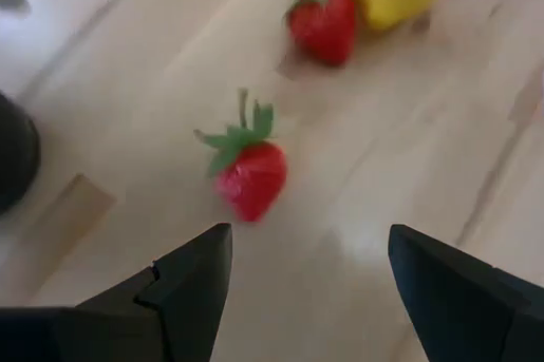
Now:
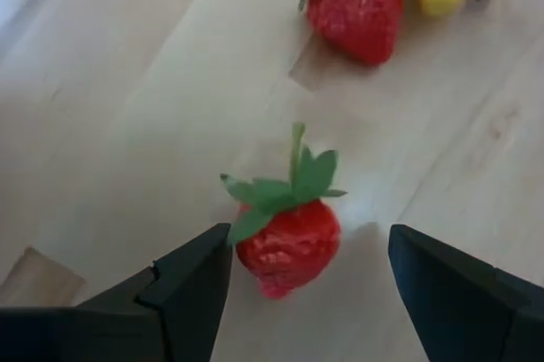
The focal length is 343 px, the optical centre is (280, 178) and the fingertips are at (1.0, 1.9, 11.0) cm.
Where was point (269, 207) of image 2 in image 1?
[235, 148]
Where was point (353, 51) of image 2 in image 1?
[319, 53]
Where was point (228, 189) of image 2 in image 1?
[204, 140]
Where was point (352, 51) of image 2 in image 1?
[318, 53]
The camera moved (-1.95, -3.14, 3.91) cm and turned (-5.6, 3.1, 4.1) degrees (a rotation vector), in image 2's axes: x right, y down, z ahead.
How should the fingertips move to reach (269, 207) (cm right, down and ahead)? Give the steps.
In image 1: (235, 148)
Lens distortion: small
With the camera's turn undone = (235, 148) rotated by (5.6, -3.1, -4.1) degrees = (212, 117)
Disparity in y = 117 - 207 = -90 px
Pixels from centre = 117 - 178 = -61 px
Depth = (focal length * move down - pixels from centre * move ahead) / disparity = (343 * (-3.14) - (-61) * 3.91) / (-90) = (-1077.02 - (-238.51)) / (-90) = -838.51 / (-90) = 9.3 cm
Right of the camera = (x - centre x) * depth / focal length = (269 - 280) * 9.3 / 343 = -0.3 cm
Down from the camera = (y - centre y) * depth / focal length = (207 - 178) * 9.3 / 343 = 0.8 cm
From the fingertips = (right, down, depth) - fingertips = (-0.3, 0.8, 9.3) - (1.0, 1.9, 11.0) = (-1.3, -1.1, -1.7) cm
Between the fingers? maybe
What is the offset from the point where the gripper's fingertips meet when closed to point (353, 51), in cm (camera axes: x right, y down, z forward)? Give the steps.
In image 1: (319, 53)
Lens distortion: small
With the camera's turn undone = (319, 53) rotated by (5.6, -3.1, -4.1) degrees = (291, 12)
Disparity in x = 291 - 353 = -62 px
Pixels from centre = 291 - 280 = 11 px
Depth = (focal length * move right - pixels from centre * move ahead) / disparity = (343 * (-1.95) - 11 * 3.91) / (-62) = (-668.85 - 43.01) / (-62) = -711.86 / (-62) = 11.5 cm
Right of the camera = (x - centre x) * depth / focal length = (353 - 280) * 11.5 / 343 = 2.4 cm
Down from the camera = (y - centre y) * depth / focal length = (51 - 178) * 11.5 / 343 = -4.3 cm
From the fingertips = (right, down, depth) - fingertips = (2.4, -4.3, 11.5) - (1.0, 1.9, 11.0) = (1.4, -6.2, 0.5) cm
Between the fingers? no
